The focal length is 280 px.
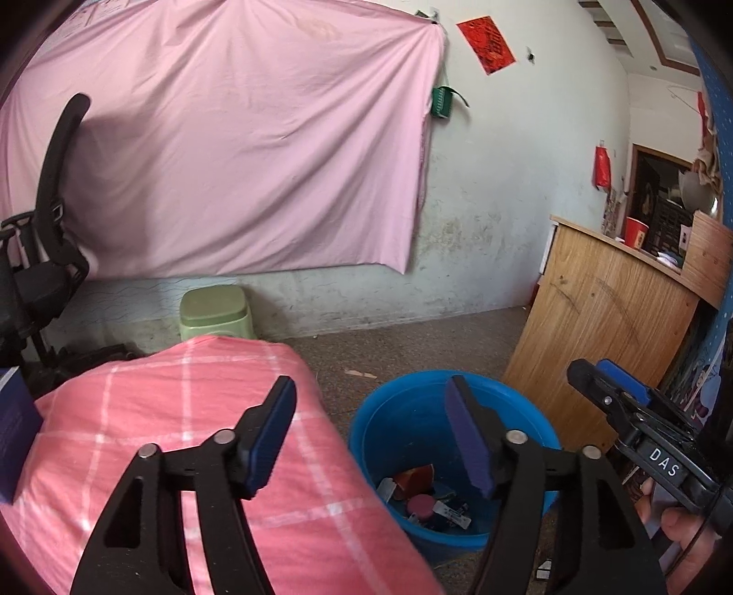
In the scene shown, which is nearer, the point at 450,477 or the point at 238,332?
the point at 450,477

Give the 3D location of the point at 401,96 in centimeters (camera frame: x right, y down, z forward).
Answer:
(12.9, -81.0, 84.6)

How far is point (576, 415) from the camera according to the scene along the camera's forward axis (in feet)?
1.700

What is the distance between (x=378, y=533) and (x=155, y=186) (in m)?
1.047

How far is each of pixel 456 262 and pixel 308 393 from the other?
4.277 feet

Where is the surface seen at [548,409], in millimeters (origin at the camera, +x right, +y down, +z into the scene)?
(477, 268, 599)

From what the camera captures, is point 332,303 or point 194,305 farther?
point 332,303

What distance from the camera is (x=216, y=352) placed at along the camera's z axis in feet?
0.972

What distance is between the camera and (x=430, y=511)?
40.5cm

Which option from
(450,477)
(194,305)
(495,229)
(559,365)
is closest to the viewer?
(450,477)

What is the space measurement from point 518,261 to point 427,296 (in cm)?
75.4

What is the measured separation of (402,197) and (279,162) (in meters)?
0.489

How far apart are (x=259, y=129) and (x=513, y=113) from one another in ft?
4.313

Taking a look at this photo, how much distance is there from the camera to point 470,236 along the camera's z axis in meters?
1.386

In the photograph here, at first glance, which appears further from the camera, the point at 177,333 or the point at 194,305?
the point at 177,333

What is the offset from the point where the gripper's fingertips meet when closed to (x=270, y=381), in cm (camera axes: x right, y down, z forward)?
(-10.4, 4.3, 15.1)

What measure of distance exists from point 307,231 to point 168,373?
2.669ft

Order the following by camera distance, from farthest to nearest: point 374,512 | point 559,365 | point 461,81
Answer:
point 461,81 → point 559,365 → point 374,512

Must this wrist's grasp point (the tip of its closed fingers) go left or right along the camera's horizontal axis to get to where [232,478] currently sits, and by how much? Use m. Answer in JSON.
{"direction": "left", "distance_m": 0.036}

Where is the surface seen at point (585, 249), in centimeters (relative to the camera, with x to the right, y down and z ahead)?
(49.2, -13.4, 48.5)

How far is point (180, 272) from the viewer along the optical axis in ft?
2.775

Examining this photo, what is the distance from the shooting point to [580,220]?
183.7 cm

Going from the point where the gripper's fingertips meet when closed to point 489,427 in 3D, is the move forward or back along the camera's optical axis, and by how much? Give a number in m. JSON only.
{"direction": "back", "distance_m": 0.054}

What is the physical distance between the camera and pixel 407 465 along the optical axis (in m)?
0.466

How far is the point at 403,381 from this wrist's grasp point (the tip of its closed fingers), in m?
0.275

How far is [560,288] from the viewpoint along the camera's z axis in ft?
1.843

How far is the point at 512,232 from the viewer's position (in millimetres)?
1510
